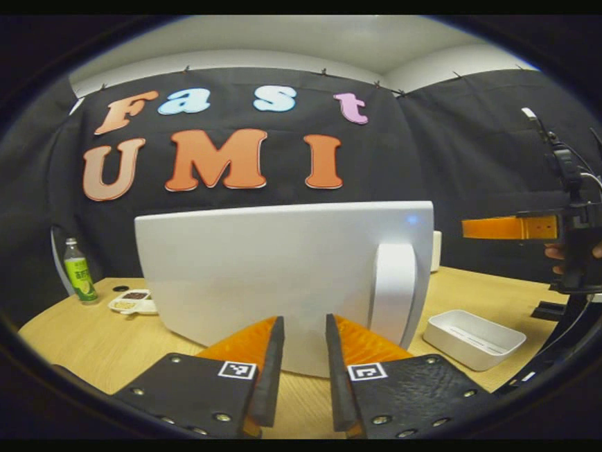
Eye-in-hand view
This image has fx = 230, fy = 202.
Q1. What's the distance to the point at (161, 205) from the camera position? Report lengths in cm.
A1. It's roughly 68 cm from the lens.

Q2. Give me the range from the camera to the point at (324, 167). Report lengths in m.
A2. Around 0.80 m.

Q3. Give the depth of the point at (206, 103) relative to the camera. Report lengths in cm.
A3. Maybe 71 cm.

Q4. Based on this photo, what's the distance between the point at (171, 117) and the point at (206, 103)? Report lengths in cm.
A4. About 16 cm.

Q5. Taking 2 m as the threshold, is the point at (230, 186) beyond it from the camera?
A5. No.

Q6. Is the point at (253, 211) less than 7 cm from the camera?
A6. No.

